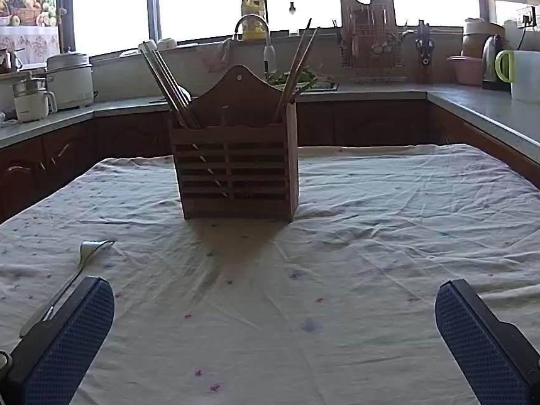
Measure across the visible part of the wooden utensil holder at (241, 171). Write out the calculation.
Real size ≈ 15.0 cm
Edges: (176, 169), (297, 161)
Size in the image = √((297 - 176)² + (169 - 161)²) = 121 px
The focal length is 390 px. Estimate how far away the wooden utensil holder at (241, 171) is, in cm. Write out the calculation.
Distance = focal length × real size / size in the image = 390 × 15.0 / 121 = 48.3 cm
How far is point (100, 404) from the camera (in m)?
0.193
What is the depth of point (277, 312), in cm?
29.0
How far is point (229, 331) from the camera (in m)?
0.268
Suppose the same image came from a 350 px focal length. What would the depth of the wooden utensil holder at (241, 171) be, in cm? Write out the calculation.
Distance = focal length × real size / size in the image = 350 × 15.0 / 121 = 43.4 cm
